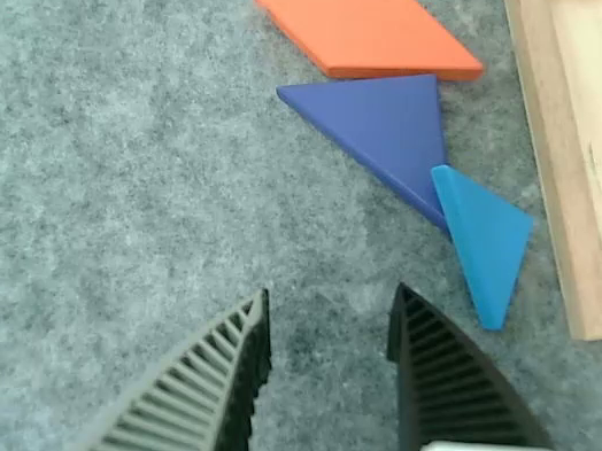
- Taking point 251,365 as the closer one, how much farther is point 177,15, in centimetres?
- About 6.1 cm
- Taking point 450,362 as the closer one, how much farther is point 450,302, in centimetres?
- About 4.2 cm
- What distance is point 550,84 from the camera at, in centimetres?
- About 15.5 cm
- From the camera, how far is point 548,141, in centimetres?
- About 14.9 cm
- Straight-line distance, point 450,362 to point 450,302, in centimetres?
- About 4.4 cm
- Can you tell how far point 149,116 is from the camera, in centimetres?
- About 16.2 cm
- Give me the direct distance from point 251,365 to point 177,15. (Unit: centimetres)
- About 11.8 cm
